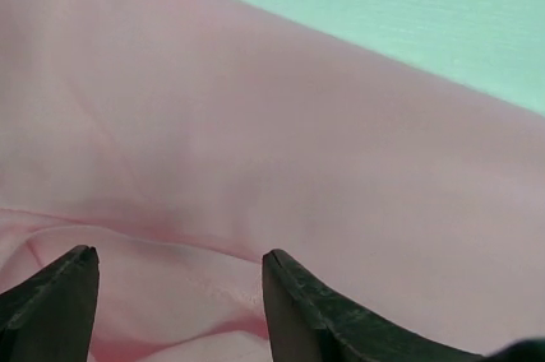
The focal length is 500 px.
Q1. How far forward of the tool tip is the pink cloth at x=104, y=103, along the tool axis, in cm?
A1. ~7.0 centimetres

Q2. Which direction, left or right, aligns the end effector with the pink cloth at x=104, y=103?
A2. left

